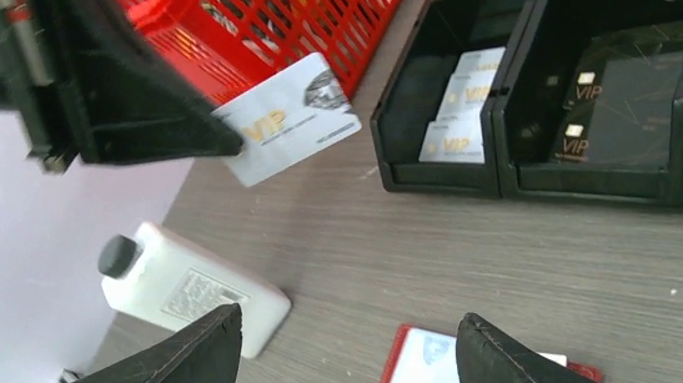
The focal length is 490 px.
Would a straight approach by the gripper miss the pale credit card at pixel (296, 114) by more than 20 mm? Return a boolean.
true
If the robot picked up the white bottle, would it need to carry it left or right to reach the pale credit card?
right
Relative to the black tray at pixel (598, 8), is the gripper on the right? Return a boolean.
false
